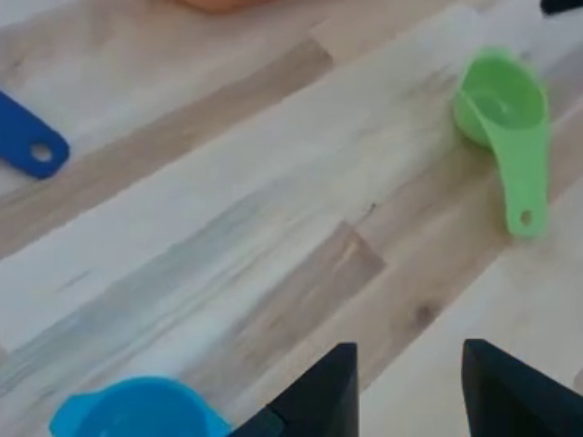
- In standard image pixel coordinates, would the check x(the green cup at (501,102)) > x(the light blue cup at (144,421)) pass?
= yes
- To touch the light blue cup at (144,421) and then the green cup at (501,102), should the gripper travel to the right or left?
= right
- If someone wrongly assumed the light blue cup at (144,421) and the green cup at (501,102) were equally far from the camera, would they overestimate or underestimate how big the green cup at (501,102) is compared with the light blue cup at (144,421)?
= underestimate
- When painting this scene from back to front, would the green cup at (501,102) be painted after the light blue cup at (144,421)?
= no
